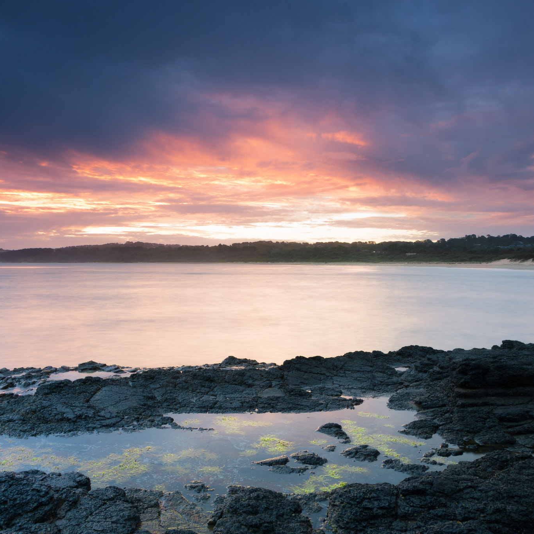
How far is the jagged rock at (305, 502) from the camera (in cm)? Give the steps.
Edges: (287, 496), (329, 493)
Actual size ≈ 29.1 cm
Apparent size = √((329 − 287)² + (496 − 493)²) = 42 px
Focal length ≈ 440 px
Distance from the camera = focal length × actual size / apparent size = 440 × 29.1 / 42 = 304.9 cm
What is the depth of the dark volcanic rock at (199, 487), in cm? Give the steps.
Edges: (185, 484), (206, 491)
Actual size ≈ 17.1 cm
Apparent size = √((206 − 185)² + (491 − 484)²) = 22 px
Distance from the camera = focal length × actual size / apparent size = 440 × 17.1 / 22 = 342.0 cm
